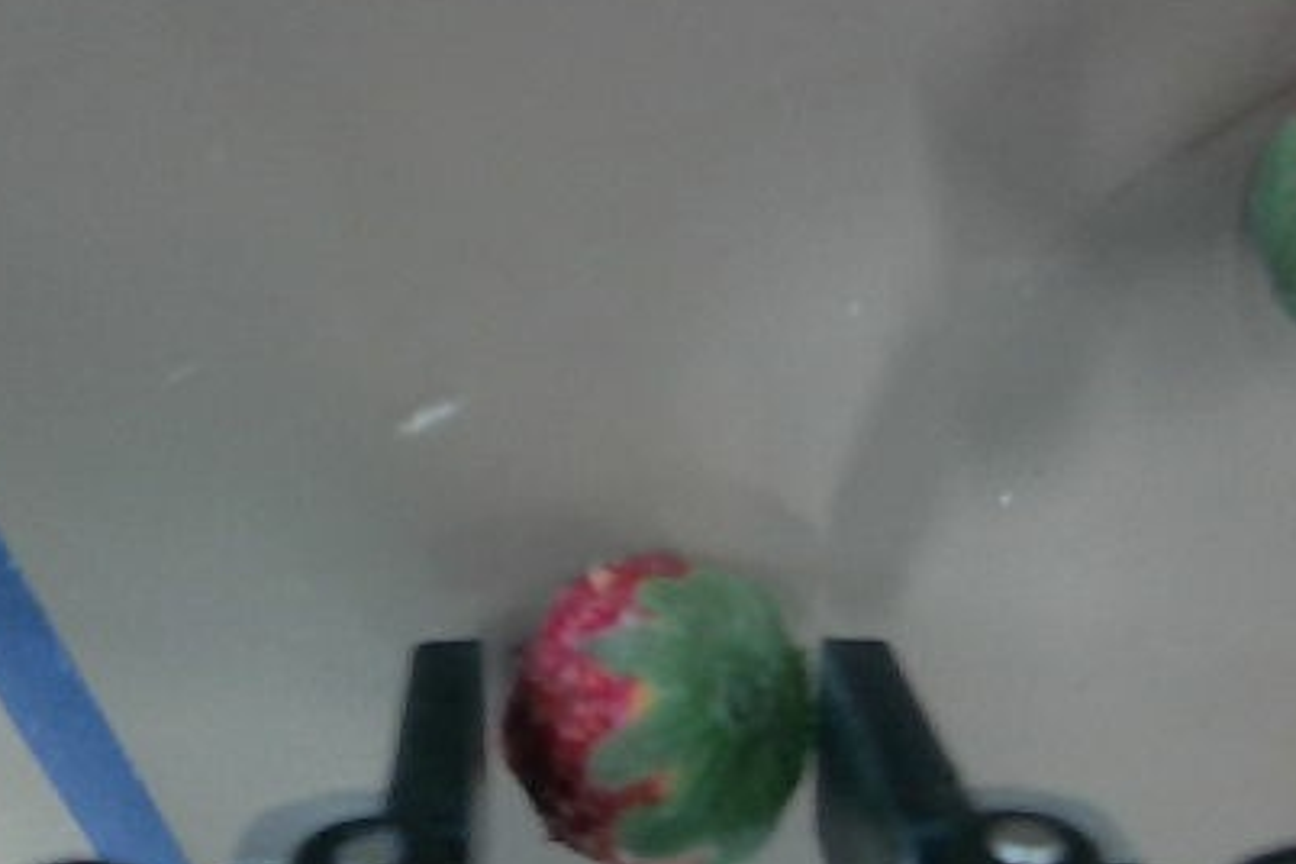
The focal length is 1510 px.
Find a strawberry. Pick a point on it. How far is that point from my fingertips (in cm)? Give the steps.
Where the fingertips would meet: pixel (655, 730), depth ≈ 15.9 cm
Strawberry: pixel (656, 730), depth ≈ 14.3 cm
Ahead = object depth - fingertip depth = 14.3 - 15.9 = -1.6 cm
Right of the fingertips ≈ -0.1 cm
Down from the fingertips ≈ -0.4 cm
Distance = √(ahead² + right² + down²) = √((-1.6)² + (-0.1)² + (-0.4)²) = 1.7 cm
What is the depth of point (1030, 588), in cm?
16.8
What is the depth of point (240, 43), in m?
0.123
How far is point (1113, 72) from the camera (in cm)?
13.2
